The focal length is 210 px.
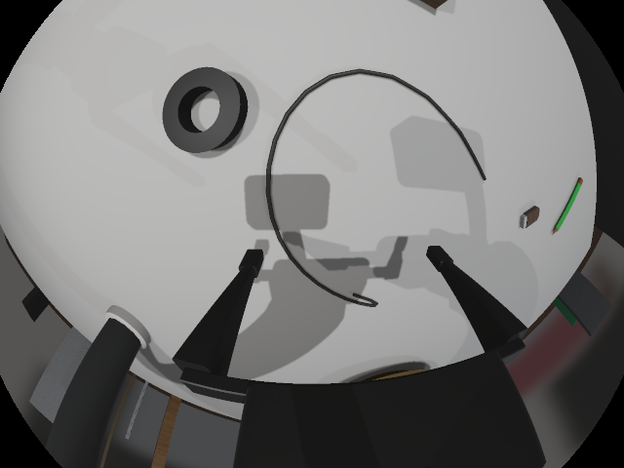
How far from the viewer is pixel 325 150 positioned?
5.60 inches

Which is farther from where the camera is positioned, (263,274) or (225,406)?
(225,406)

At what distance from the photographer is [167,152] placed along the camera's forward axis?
0.135 m

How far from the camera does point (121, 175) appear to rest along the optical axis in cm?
13.8

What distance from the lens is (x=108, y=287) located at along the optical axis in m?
0.203

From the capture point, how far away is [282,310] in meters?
0.213

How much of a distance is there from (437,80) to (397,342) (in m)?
0.307

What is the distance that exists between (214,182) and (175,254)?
0.289 feet

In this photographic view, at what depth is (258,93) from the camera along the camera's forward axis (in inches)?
4.76

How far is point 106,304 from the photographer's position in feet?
0.729

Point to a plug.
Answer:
[529,216]

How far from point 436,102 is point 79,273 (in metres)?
0.510

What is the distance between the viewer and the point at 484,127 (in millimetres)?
128

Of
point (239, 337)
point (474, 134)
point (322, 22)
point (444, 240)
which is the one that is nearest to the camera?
point (322, 22)

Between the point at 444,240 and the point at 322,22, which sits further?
the point at 444,240

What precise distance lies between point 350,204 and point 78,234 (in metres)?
0.346

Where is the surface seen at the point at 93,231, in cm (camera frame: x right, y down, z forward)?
(-26.8, -0.3, 16.2)

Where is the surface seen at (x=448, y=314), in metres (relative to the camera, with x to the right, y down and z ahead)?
(0.186, 0.110, 0.236)
